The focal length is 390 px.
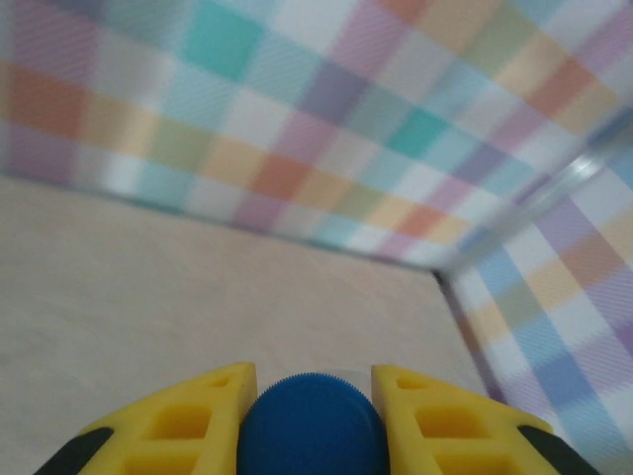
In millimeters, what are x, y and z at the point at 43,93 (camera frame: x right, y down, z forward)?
(-345, -187, 495)

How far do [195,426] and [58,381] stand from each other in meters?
0.46

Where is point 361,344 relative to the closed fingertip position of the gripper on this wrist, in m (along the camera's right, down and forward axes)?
(0.091, 0.158, 0.613)

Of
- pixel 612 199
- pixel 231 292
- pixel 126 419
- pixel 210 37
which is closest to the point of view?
pixel 126 419

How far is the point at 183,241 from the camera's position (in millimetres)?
643

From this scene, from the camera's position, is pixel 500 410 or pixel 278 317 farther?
pixel 278 317

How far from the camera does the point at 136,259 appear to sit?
0.57 metres

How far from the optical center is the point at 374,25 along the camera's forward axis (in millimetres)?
509

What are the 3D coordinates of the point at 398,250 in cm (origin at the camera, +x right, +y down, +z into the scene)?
(20.9, 2.9, 92.9)

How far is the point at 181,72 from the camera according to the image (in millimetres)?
510

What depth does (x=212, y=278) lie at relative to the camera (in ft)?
2.06

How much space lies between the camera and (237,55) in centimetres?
50.7

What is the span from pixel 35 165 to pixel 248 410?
2.132ft

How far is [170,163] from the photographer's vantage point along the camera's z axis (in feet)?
2.02

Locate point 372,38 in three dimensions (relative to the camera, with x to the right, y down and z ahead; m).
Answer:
(0.083, -0.272, 0.523)

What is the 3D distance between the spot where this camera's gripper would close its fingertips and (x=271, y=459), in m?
0.03

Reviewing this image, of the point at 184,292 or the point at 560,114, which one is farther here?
the point at 560,114

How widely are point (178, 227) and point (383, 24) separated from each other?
1.447 feet

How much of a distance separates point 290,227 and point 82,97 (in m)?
0.41

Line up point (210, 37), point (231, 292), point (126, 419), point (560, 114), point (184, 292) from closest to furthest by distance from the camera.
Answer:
point (126, 419)
point (210, 37)
point (184, 292)
point (231, 292)
point (560, 114)

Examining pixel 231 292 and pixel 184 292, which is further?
pixel 231 292

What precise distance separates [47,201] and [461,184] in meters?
0.73

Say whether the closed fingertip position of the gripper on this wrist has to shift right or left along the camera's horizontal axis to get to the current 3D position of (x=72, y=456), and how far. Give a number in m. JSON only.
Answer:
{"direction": "left", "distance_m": 0.035}

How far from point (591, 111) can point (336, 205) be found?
495 millimetres

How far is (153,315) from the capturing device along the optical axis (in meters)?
0.54

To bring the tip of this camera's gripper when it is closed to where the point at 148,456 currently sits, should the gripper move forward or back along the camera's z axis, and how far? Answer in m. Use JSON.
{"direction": "back", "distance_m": 0.036}

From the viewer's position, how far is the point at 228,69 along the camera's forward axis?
519 millimetres
